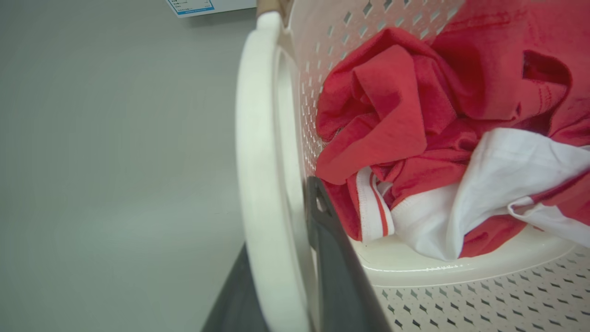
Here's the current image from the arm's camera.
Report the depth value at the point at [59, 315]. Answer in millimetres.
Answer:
350 millimetres
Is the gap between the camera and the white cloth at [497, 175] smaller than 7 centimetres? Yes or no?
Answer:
No
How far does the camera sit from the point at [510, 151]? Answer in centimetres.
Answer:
12.9 centimetres
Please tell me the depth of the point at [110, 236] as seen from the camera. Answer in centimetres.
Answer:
37.2 centimetres
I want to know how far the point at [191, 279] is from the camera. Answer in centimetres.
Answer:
36.3 centimetres
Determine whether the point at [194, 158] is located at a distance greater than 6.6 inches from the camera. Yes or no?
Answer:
Yes
